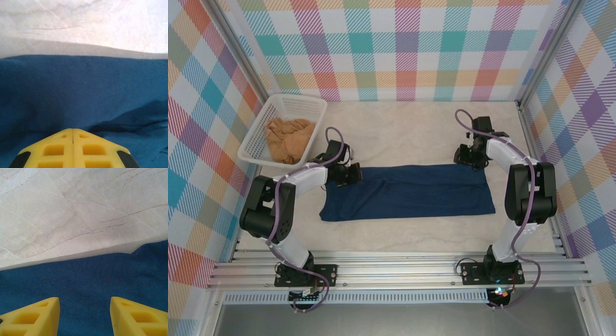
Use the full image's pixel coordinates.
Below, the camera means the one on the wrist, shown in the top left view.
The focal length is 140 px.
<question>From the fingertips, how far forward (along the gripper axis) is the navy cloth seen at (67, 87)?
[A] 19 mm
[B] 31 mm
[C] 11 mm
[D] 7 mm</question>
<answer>[B]</answer>
